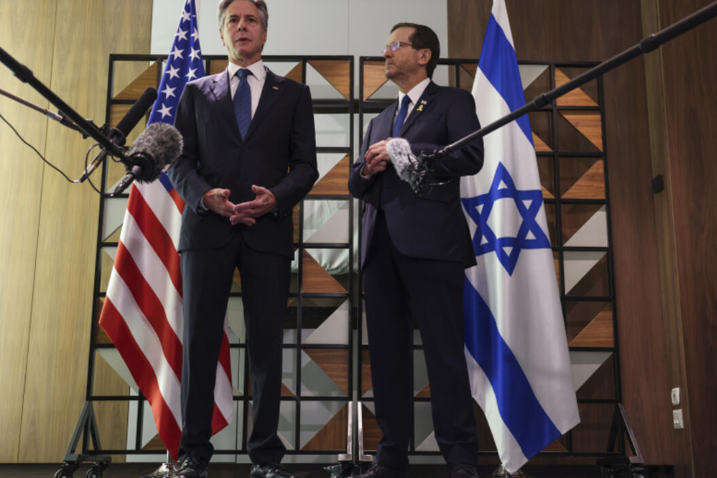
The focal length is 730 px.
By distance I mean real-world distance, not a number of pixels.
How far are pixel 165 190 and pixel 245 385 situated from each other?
0.89 m

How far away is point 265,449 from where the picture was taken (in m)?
2.23

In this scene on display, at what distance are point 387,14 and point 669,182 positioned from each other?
164cm

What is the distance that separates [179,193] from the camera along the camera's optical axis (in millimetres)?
2432

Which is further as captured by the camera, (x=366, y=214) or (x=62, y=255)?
(x=62, y=255)

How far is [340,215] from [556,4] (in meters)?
1.62

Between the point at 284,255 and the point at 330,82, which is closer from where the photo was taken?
the point at 284,255

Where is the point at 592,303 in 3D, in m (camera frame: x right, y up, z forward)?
(1.10, -0.30, 3.43)

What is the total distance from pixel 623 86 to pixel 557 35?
0.43m

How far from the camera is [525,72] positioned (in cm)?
356

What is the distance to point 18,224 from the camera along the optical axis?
364cm

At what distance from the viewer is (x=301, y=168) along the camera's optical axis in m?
2.48

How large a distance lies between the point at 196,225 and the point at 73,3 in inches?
85.8

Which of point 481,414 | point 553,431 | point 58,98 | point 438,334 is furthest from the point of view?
point 481,414

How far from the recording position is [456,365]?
226 centimetres

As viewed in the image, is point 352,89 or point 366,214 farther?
point 352,89

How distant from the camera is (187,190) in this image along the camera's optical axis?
238 centimetres

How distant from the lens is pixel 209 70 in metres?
3.44

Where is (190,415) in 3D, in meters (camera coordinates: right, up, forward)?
(-0.51, -0.54, 2.22)

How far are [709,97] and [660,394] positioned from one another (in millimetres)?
1383

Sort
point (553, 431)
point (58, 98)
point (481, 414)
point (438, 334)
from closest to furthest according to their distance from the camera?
1. point (58, 98)
2. point (438, 334)
3. point (553, 431)
4. point (481, 414)

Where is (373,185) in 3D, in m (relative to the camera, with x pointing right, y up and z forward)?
(0.05, 0.18, 2.51)

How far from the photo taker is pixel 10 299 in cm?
357
